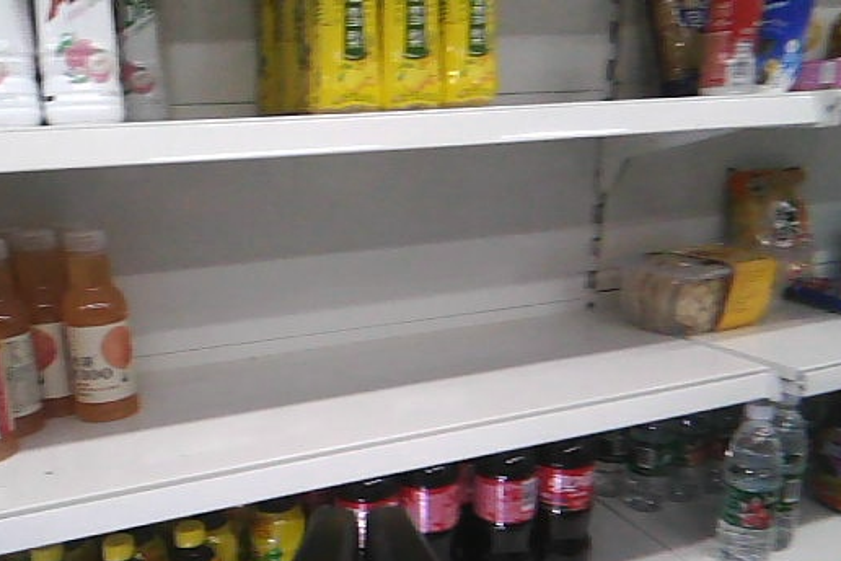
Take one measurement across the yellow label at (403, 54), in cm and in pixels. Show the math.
Actual span ≈ 5.6 cm
Edge pixels: (382, 54), (439, 54)
Span in the image = 439 - 382 = 57 px
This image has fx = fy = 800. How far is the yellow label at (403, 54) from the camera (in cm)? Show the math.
Depth = focal length · actual span / span in the image = 800 · 5.6 / 57 = 78.6 cm
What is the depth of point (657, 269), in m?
1.052
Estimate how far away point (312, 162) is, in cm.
99.9
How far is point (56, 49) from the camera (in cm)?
64.3
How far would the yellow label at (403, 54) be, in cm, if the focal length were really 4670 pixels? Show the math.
Depth = focal length · actual span / span in the image = 4670 · 5.6 / 57 = 458.8 cm
